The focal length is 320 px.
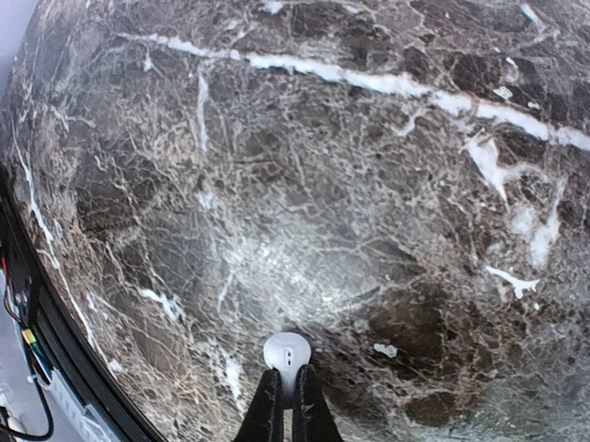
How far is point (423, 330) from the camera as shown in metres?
0.088

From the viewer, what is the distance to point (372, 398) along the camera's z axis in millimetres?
96

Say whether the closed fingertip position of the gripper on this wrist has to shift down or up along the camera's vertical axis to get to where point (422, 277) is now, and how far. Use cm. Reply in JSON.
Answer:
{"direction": "up", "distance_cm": 3.5}

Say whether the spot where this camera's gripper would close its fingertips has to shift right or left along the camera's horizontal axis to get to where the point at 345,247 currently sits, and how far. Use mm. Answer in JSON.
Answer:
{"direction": "right", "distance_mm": 18}

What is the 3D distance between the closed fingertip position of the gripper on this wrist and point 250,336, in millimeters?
27

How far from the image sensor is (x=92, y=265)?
16.1 centimetres

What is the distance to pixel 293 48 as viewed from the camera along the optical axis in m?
0.102

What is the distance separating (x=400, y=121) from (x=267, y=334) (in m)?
0.087

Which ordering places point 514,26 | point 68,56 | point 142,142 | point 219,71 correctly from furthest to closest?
point 68,56, point 142,142, point 219,71, point 514,26

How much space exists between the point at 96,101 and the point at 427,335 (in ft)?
0.661

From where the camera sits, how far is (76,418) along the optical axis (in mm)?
196

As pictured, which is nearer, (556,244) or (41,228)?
(556,244)

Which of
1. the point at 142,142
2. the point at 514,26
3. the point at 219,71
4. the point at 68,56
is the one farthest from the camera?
the point at 68,56

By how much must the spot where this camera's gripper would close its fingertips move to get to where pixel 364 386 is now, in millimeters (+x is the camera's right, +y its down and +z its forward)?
(27, 5, 3)

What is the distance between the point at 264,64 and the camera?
107 millimetres

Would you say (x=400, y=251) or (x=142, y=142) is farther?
(x=142, y=142)

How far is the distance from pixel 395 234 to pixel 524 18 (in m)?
0.086

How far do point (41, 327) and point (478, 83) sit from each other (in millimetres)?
335

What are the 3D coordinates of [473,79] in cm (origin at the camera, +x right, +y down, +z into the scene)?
(5.7, -4.3, 7.8)

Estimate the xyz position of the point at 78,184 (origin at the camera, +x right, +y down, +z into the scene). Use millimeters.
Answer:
(-127, -23, 164)

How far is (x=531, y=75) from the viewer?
69 millimetres

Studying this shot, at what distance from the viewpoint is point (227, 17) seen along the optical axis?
11.4 cm

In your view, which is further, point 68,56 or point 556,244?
point 68,56

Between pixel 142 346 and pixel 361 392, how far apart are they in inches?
4.42

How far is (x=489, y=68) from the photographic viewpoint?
7.5cm

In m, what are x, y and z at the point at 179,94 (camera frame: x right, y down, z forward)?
(-0.047, -0.056, 0.125)

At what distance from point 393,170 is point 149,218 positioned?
0.347 ft
